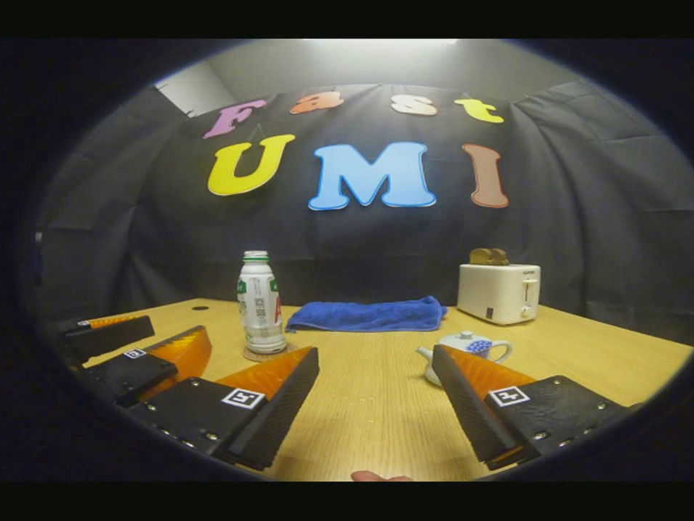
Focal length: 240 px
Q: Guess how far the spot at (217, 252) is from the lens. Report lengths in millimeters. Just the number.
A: 714
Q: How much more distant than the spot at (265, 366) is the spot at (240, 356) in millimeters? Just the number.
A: 194
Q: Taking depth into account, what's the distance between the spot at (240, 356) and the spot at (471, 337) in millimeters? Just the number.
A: 329
